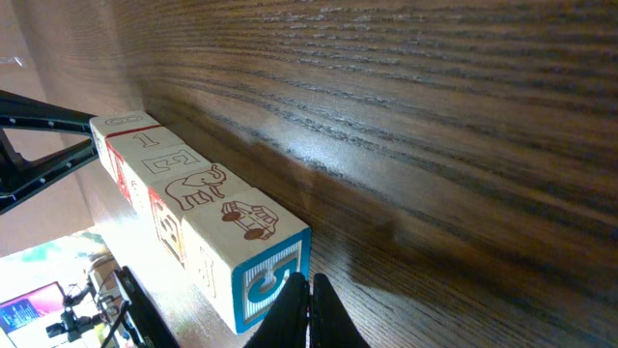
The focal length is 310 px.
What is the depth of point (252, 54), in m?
0.10
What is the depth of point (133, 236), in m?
0.37
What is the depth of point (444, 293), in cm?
7.1
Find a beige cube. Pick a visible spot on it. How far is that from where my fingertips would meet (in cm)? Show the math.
Where the fingertips would meet: pixel (305, 288), depth ≈ 9.5 cm
Beige cube: pixel (247, 240), depth ≈ 9.3 cm
Ahead = object depth - fingertip depth = 9.3 - 9.5 = -0.2 cm
Right of the fingertips ≈ -1.7 cm
Down from the fingertips ≈ -1.5 cm
Distance = √(ahead² + right² + down²) = √((-0.2)² + (-1.7)² + (-1.5)²) = 2.3 cm
